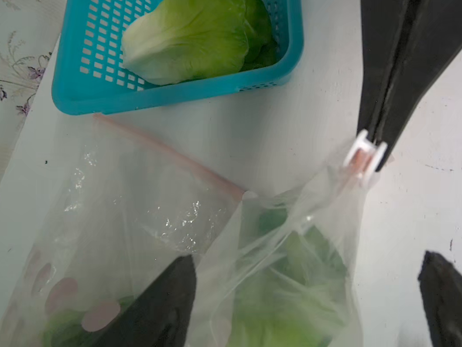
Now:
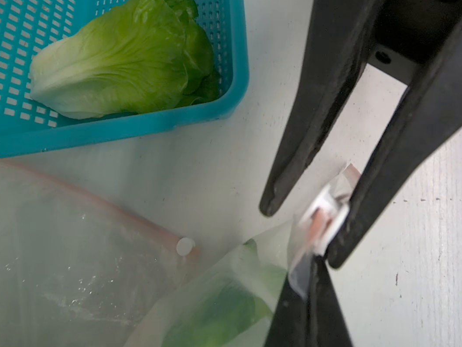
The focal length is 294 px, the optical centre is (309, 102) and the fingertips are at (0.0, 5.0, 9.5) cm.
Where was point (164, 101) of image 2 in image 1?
[229, 67]
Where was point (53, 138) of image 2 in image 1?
[143, 99]
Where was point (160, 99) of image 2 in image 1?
[226, 66]
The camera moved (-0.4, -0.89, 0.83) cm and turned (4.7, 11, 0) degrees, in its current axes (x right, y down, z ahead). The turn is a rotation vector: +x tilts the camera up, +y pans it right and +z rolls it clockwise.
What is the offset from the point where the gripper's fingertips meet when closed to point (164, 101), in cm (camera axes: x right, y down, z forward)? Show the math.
Match in image 1: (229, 67)
Lens distortion: small, but non-square pixels can throw off triangulation
Depth by eye ≈ 27.8 cm
Right of the camera = (x − centre x) × depth / focal length = (164 − 309) × 27.8 / 294 = -13.7 cm
Down from the camera = (y − centre y) × depth / focal length = (101 − 102) × 27.8 / 294 = -0.1 cm
Offset = (right, down, depth) − fingertips = (-13.7, -0.1, 27.8) − (0.0, 5.0, 9.5) = (-13.7, -5.1, 18.3) cm
If I closed now, would that point be between the fingertips? no
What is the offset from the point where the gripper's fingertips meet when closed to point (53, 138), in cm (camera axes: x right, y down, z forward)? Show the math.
Match in image 1: (143, 99)
Lens distortion: small, but non-square pixels can throw off triangulation
Depth by eye ≈ 23.1 cm
Right of the camera ≈ -20.2 cm
Down from the camera ≈ 2.7 cm
Offset = (right, down, depth) − fingertips = (-20.2, 2.7, 23.1) − (0.0, 5.0, 9.5) = (-20.2, -2.3, 13.6) cm
If I closed now, would that point be between the fingertips? no
